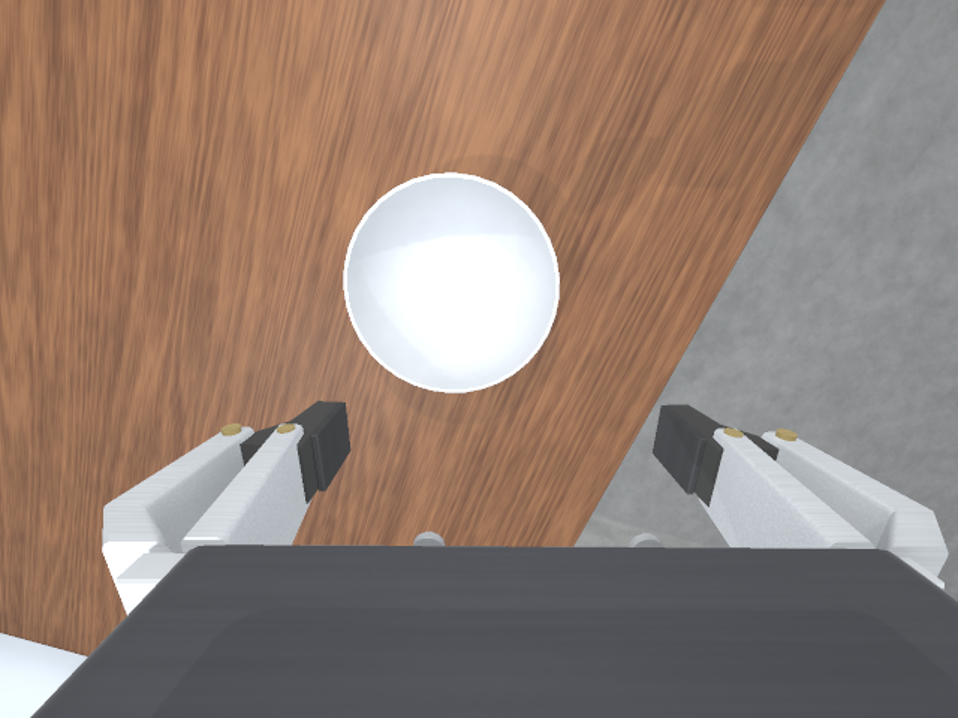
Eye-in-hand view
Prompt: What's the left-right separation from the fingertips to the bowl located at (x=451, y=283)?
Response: Looks like 3.4 centimeters left.

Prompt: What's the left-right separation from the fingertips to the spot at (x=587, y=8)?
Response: Looks like 8.0 centimeters right.

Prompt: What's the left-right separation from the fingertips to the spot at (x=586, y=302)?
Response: Looks like 9.8 centimeters right.

